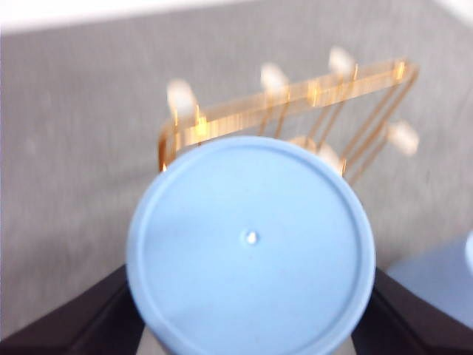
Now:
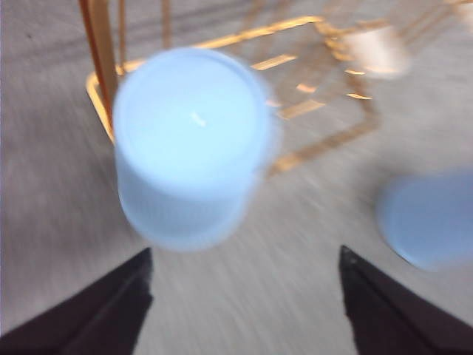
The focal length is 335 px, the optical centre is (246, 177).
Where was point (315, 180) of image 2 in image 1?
hidden
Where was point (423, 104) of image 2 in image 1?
[410, 212]
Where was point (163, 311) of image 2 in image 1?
out of view
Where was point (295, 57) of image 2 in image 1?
hidden
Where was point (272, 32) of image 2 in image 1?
hidden
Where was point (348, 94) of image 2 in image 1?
hidden
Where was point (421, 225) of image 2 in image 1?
hidden
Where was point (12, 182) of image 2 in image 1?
hidden
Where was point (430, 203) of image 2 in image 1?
[422, 291]
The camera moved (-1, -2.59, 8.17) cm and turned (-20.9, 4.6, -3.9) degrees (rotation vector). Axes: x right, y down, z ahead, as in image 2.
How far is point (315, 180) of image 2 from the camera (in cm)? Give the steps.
Same point in image 1: hidden, so can't triangulate
Depth by eye ≈ 30.2 cm
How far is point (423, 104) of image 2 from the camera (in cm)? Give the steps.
Same point in image 1: (410, 212)
Lens distortion: small
Without the rotation = (410, 212) rotated by (20.9, -4.6, 3.9) degrees = (382, 99)
Parallax in x = 382 − 423 = -41 px
Pixels from centre = 382 − 246 = 136 px
Depth = (focal length × move right − pixels from centre × move ahead) / parallax = (335 × (-1) − 136 × 8.17) / (-41) = (-335 − 1111.12) / (-41) = -1446.12 / (-41) = 35.3 cm
